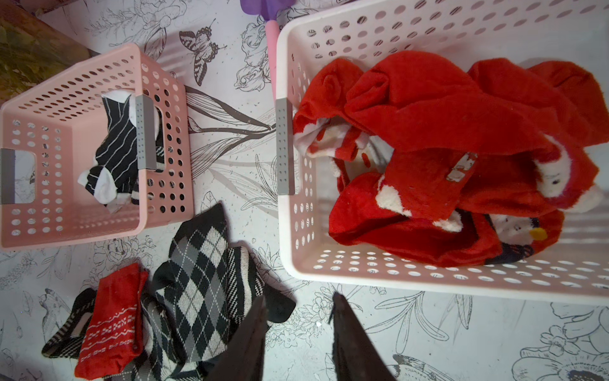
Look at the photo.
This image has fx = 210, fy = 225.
(1) Sideways and up-down adjustment to point the claw at the white perforated plastic basket near [531, 32]? A rough figure will do.
Solution: Right: 8in, then up: 5in
(2) Report the distance the white perforated plastic basket near [531, 32] lies ahead of the fingertips along the gripper's heading. A rough figure will do.
Solution: 7in
